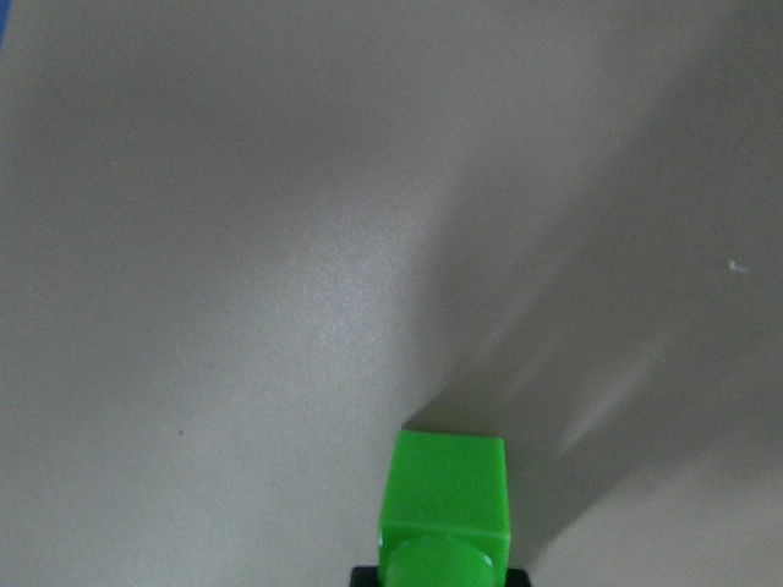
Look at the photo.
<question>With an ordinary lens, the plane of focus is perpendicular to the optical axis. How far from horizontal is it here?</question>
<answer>25 degrees</answer>
